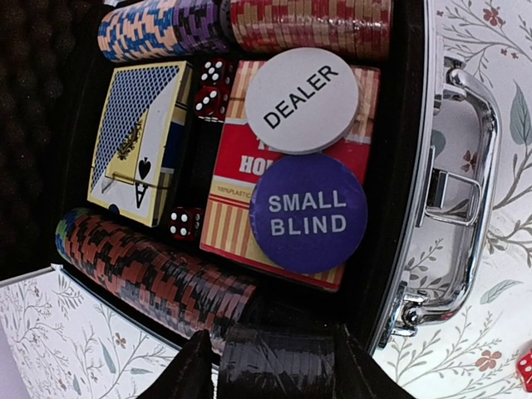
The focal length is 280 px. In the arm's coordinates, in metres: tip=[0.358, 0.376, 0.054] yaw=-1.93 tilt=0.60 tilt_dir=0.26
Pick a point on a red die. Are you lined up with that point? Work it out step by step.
Red die: pixel (185, 220)
Going straight down, the gripper lands at: (271, 342)
Gap right in the picture ≈ -0.054 m
Gap up in the picture ≈ 0.044 m
Picture right, in the arm's axes = (cos(yaw), sin(yaw)) = (cos(-1.93), sin(-1.93)) = (-0.352, -0.936)
Picture up, in the arm's axes = (-sin(yaw), cos(yaw)) = (0.936, -0.352)
Move = gap right × picture right + gap up × picture up = -0.054 × (-0.352, -0.936) + 0.044 × (0.936, -0.352) = (0.060, 0.035) m
Target = tip + move = (0.358, 0.376) + (0.060, 0.035) = (0.418, 0.411) m
Distance to move = √(0.060² + 0.035²) = 0.069 m
Lined up (within 0.02 m)? 0.069 ≥ 0.02, so no
